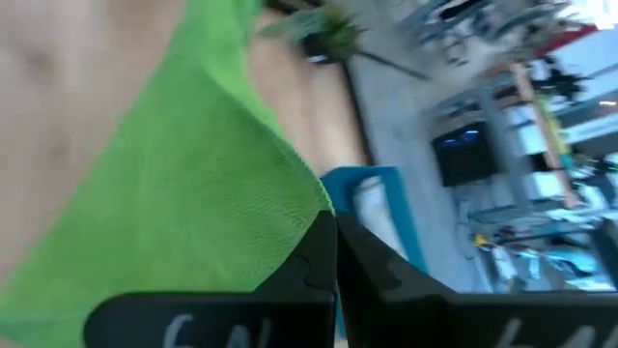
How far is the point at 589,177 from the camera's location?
2.718 meters

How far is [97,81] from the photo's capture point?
1.097 feet

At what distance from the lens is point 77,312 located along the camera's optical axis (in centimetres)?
24.6

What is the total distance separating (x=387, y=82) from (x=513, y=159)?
1357 mm

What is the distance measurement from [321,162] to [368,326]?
1.552 ft

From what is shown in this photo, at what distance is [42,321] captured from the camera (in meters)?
0.244

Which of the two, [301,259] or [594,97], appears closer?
[301,259]

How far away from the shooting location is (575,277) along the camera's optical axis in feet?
10.016

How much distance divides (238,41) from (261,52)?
1.189 ft

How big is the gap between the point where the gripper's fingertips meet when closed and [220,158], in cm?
8.4

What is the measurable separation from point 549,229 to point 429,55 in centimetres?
214.9

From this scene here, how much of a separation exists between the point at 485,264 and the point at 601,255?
0.915 meters

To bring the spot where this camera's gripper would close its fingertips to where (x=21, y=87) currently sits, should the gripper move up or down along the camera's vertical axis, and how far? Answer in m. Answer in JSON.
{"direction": "up", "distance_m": 0.101}

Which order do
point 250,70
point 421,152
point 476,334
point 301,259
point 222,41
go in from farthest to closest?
point 421,152
point 250,70
point 222,41
point 301,259
point 476,334

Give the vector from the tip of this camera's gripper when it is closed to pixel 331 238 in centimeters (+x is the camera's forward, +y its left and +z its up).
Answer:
(-3.0, 0.5, 0.3)

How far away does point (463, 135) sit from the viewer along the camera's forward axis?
2825 millimetres

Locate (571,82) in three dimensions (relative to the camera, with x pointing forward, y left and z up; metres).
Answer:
(3.095, -2.619, 0.929)

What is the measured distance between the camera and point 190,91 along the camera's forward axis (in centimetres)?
17.0

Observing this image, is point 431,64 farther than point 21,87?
Yes

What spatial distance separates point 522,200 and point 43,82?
3380 millimetres

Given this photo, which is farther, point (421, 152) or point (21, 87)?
point (421, 152)

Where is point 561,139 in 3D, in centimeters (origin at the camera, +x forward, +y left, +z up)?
(283.6, -231.1, 32.9)

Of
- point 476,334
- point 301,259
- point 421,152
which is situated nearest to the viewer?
point 476,334

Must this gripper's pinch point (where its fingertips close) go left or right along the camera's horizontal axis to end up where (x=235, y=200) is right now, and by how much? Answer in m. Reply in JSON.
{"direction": "left", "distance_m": 0.049}

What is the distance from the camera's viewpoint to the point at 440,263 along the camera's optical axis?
2.412 meters

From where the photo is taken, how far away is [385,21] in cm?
296.0

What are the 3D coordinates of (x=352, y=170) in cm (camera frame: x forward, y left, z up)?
(50.0, -6.9, 0.8)
